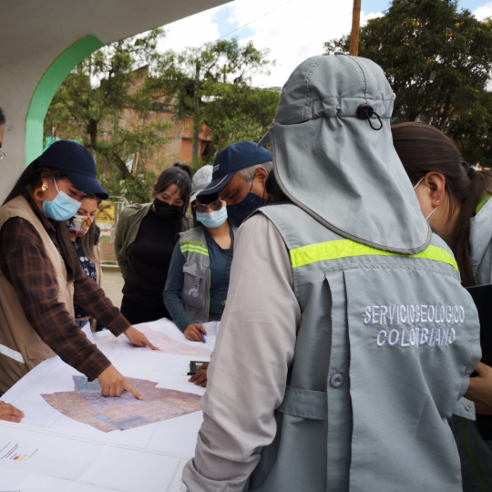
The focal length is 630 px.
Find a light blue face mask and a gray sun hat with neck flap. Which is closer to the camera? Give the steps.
Light blue face mask: pixel (61, 206), depth ≈ 210.9 cm
Gray sun hat with neck flap: pixel (346, 155), depth ≈ 118.1 cm
Depths: 118.1 < 210.9
Answer: gray sun hat with neck flap
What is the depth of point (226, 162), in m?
2.244
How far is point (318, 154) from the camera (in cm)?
119.8
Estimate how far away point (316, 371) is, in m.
1.152
